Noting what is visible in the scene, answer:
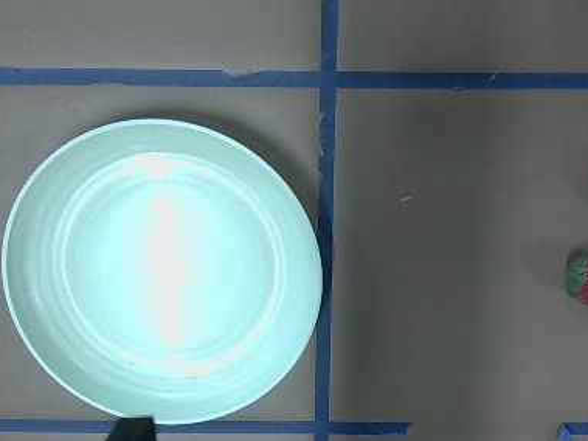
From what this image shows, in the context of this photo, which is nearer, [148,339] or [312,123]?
[312,123]

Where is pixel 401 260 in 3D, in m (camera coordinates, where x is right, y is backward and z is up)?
(0.069, -0.468, -0.026)

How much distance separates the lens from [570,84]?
1.439ft

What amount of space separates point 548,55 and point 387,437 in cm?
27.3

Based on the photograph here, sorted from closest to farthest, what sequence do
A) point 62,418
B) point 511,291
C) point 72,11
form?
point 72,11 → point 511,291 → point 62,418

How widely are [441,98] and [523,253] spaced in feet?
0.375

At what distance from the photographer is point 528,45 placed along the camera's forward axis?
43.4cm

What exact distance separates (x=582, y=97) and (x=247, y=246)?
225mm

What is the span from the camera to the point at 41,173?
0.439 meters

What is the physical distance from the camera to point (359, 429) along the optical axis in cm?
49.8

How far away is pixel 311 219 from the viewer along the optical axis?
46.3cm

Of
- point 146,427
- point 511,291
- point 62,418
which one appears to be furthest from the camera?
point 62,418

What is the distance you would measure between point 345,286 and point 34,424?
238 millimetres

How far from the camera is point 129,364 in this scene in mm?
482

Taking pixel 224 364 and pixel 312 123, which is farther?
pixel 224 364

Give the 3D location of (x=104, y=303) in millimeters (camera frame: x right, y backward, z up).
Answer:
(-123, -474, -54)

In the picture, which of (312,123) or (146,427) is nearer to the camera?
(146,427)

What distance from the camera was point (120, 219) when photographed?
1.511ft

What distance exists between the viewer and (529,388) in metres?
0.487

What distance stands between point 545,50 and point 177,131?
8.82 inches

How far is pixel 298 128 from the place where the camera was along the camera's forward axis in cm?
45.0

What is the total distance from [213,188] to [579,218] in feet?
0.763

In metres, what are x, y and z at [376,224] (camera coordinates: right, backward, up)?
(0.053, -0.463, -0.003)
